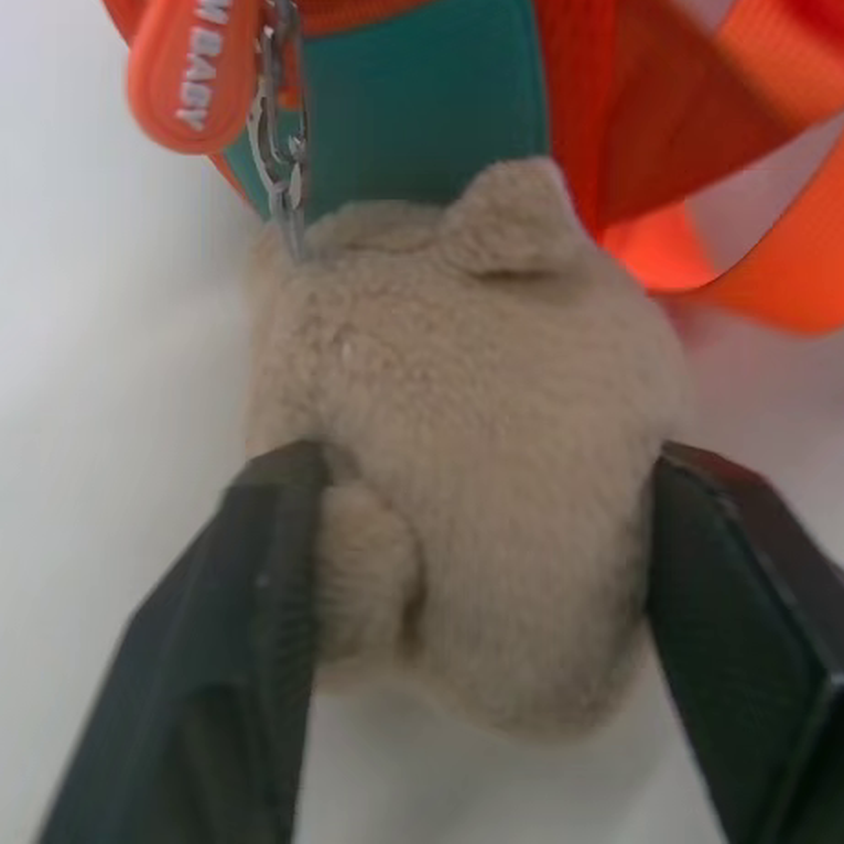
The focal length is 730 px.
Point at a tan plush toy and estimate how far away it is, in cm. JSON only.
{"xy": [487, 378], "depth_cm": 8.6}
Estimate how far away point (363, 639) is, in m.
0.081
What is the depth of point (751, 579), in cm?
6.6
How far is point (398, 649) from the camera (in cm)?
8.5
